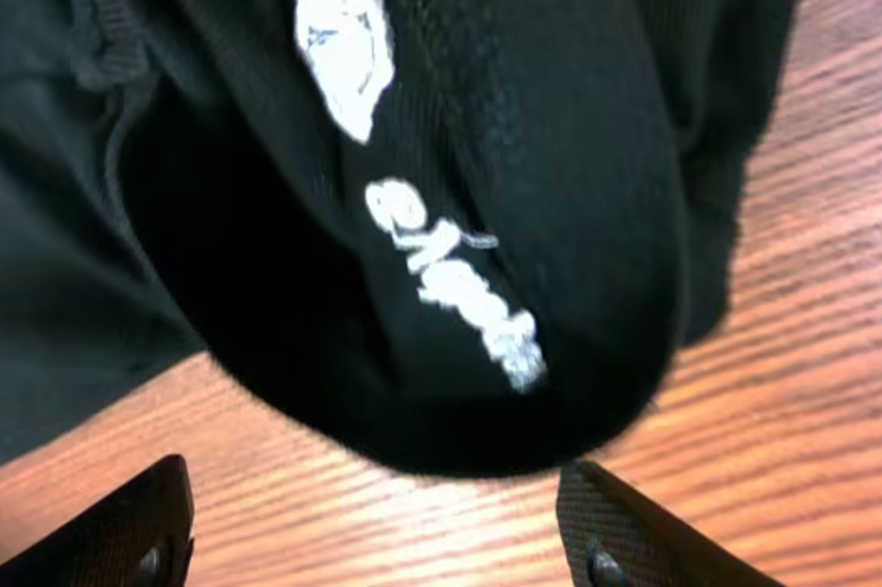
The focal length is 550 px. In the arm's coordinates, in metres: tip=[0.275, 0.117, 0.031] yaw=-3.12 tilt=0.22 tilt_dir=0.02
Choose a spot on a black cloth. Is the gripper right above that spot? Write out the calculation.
Black cloth: at (572, 148)
Going straight down, the gripper lands at: (427, 353)
Error right in the image: about 0.025 m
Error up in the image: about 0.053 m
Image right, in the arm's axes = (cos(yaw), sin(yaw)) = (cos(-3.12), sin(-3.12)) = (-1.000, -0.022)
Image up, in the arm's axes = (-sin(yaw), cos(yaw)) = (0.022, -1.000)
Move = error right * image right + error up * image up = 0.025 * (-1.000, -0.022) + 0.053 * (0.022, -1.000) = (-0.024, -0.054) m
New position = tip + move = (0.275, 0.117) + (-0.024, -0.054) = (0.251, 0.063) m
Length of the move = sqrt((-0.024)^2 + (-0.054)^2) = 0.059 m
Lined up (within 0.02 m)? 0.059 >= 0.02, so no
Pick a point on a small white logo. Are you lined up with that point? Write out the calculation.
Small white logo: at (453, 287)
Going straight down, the gripper lands at: (427, 353)
Error right in the image: about 0.008 m
Error up in the image: about 0.027 m
Image right, in the arm's axes = (cos(yaw), sin(yaw)) = (cos(-3.12), sin(-3.12)) = (-1.000, -0.022)
Image up, in the arm's axes = (-sin(yaw), cos(yaw)) = (0.022, -1.000)
Move = error right * image right + error up * image up = 0.008 * (-1.000, -0.022) + 0.027 * (0.022, -1.000) = (-0.007, -0.027) m
New position = tip + move = (0.275, 0.117) + (-0.007, -0.027) = (0.268, 0.090) m
Length of the move = sqrt((-0.007)^2 + (-0.027)^2) = 0.028 m
Lined up (within 0.02 m)? 0.028 >= 0.02, so no
